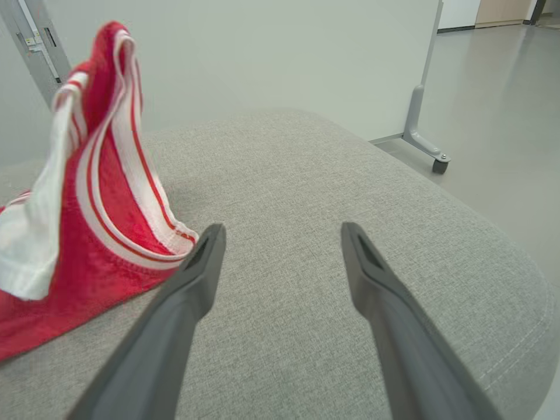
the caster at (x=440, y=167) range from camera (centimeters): 99.2
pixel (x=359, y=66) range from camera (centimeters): 85.8
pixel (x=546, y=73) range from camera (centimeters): 178.7
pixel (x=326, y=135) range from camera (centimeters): 41.5
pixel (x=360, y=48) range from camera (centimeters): 82.3
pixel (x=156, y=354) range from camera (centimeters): 6.0
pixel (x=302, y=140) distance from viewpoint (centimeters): 39.6
